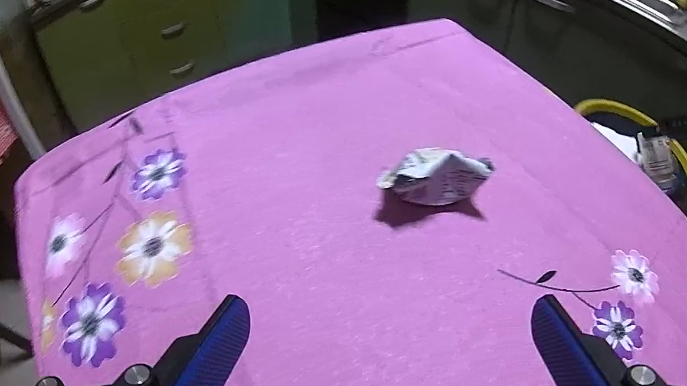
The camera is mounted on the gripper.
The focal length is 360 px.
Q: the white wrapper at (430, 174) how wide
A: 0.044 meters, roughly.
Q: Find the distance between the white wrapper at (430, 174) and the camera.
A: Maybe 0.254 meters.
